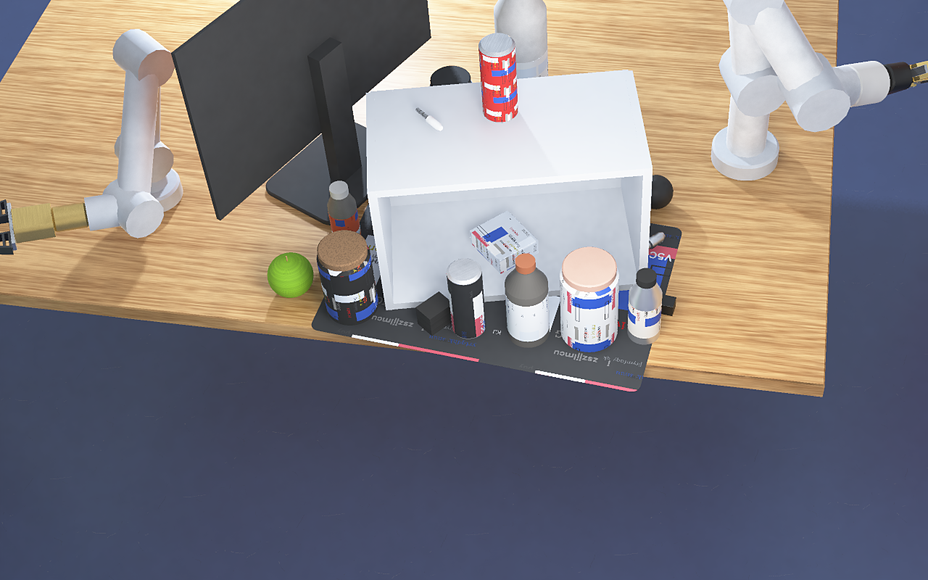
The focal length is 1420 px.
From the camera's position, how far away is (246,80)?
2.144 m

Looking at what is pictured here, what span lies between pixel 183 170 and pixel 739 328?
1.002 metres

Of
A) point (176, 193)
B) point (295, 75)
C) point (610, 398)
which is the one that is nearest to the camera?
point (295, 75)

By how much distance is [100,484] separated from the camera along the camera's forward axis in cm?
294.6

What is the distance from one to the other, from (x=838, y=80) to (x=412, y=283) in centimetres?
73.0

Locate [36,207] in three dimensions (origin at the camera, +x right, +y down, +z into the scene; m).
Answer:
(-0.664, -0.128, 2.207)

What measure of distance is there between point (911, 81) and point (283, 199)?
1.046 metres

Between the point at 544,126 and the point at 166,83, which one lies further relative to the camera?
the point at 166,83

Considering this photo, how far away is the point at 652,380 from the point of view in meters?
3.034

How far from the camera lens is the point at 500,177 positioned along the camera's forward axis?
205.2cm

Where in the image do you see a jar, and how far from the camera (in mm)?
[589,299], 2066 mm

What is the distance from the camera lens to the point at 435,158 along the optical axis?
2.088 m

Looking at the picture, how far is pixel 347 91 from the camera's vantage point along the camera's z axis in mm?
2325

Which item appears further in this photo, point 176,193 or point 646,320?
point 176,193

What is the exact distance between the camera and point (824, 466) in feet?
9.391

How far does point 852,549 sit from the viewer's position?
107.63 inches

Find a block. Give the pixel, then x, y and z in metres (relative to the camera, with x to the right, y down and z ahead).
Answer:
[433,313], at (-0.046, 0.036, 2.184)

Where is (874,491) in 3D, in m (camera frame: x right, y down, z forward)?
(0.814, 0.399, 2.817)

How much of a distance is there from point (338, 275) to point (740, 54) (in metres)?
0.715
